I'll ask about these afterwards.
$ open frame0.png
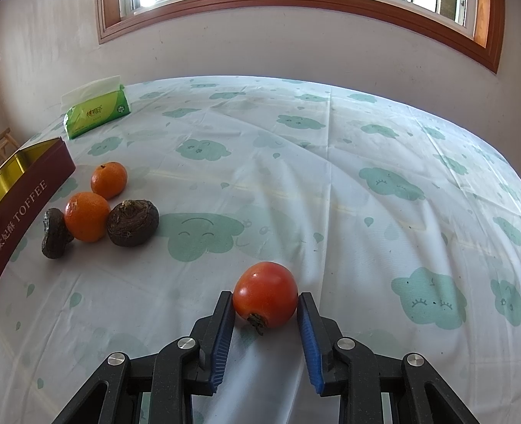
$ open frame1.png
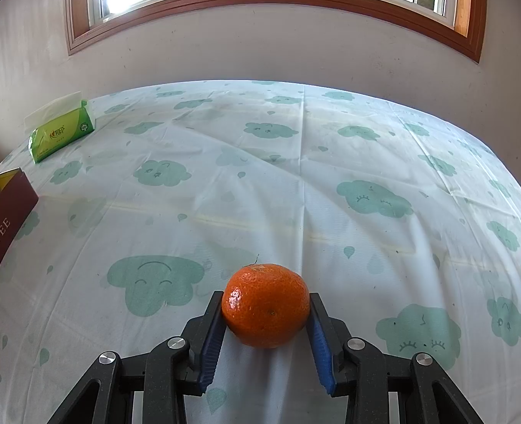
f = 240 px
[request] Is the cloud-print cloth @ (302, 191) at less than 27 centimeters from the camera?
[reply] yes
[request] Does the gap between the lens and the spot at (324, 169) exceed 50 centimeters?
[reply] no
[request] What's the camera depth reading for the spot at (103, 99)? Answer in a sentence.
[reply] In this image, the depth of the spot at (103, 99) is roughly 50.0 centimeters.
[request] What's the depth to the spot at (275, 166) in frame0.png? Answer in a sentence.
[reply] The camera depth at the spot at (275, 166) in frame0.png is 22.0 centimeters.
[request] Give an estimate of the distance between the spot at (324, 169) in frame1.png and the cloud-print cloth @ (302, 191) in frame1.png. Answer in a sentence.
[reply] The spot at (324, 169) in frame1.png and the cloud-print cloth @ (302, 191) in frame1.png are 4.3 centimeters apart.
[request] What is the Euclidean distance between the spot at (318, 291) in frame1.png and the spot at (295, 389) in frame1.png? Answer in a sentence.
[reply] The spot at (295, 389) in frame1.png lies at a distance from the spot at (318, 291) in frame1.png of about 5.8 centimeters.
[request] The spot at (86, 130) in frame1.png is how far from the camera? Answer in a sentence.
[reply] The distance between the lens and the spot at (86, 130) in frame1.png is 31.8 centimeters.
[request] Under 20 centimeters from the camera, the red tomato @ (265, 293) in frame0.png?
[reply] yes
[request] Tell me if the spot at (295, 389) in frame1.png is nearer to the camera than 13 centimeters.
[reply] yes
